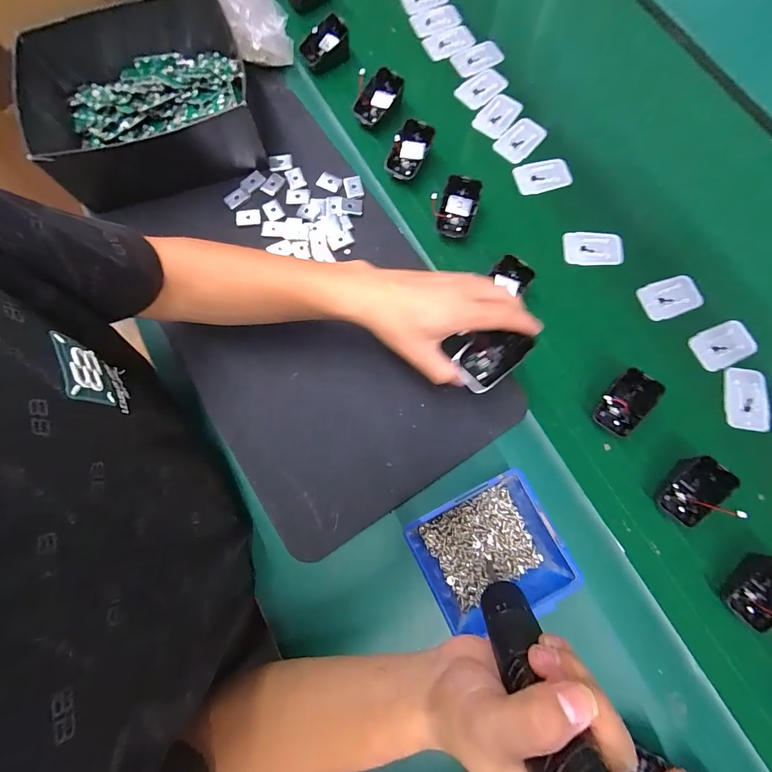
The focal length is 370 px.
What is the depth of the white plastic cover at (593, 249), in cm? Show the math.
Edges: (562, 249), (623, 249)
Actual span ≈ 7.7 cm
Span in the image = 623 − 562 = 61 px
Distance from the camera = focal length × actual span / span in the image = 370 × 7.7 / 61 = 46.7 cm
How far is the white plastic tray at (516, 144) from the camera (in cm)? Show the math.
Edges: (537, 123), (502, 158)
Actual span ≈ 6.6 cm
Span in the image = √((537 − 502)² + (158 − 123)²) = 49 px
Distance from the camera = focal length × actual span / span in the image = 370 × 6.6 / 49 = 49.8 cm
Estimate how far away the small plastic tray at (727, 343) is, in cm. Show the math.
Edges: (696, 358), (750, 333)
Actual span ≈ 7.0 cm
Span in the image = √((750 − 696)² + (358 − 333)²) = 60 px
Distance from the camera = focal length × actual span / span in the image = 370 × 7.0 / 60 = 43.2 cm
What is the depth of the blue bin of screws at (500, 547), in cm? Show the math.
Edges: (432, 594), (553, 528)
Actual span ≈ 13.1 cm
Span in the image = √((553 − 432)² + (594 − 528)²) = 138 px
Distance from the camera = focal length × actual span / span in the image = 370 × 13.1 / 138 = 35.1 cm
